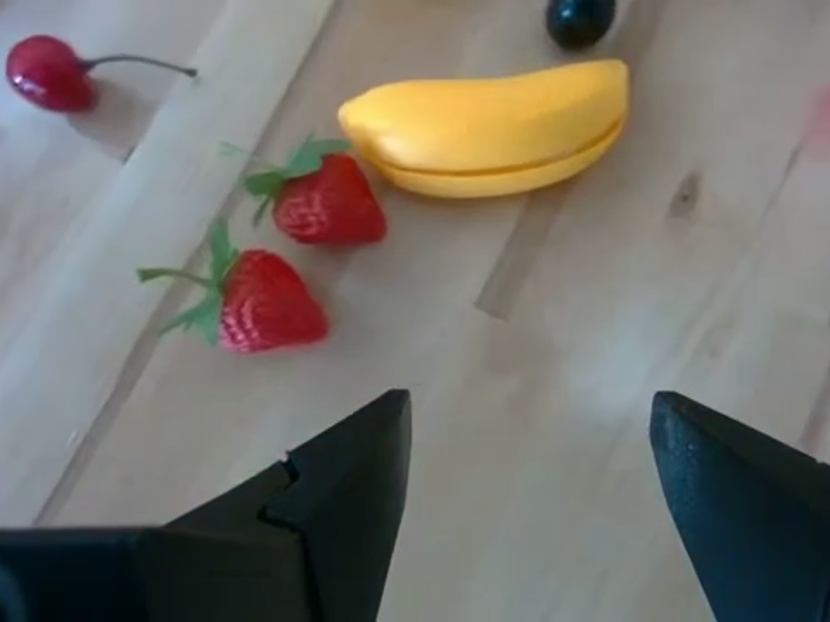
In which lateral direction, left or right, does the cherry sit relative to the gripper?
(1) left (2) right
(1)
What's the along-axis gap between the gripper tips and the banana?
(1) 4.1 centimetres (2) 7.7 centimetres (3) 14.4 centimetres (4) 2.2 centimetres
(2)
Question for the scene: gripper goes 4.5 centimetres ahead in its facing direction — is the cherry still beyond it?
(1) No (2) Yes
(2)
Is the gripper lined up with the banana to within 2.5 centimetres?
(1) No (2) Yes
(1)
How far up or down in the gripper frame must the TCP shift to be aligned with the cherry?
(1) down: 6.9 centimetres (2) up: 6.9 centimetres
(2)
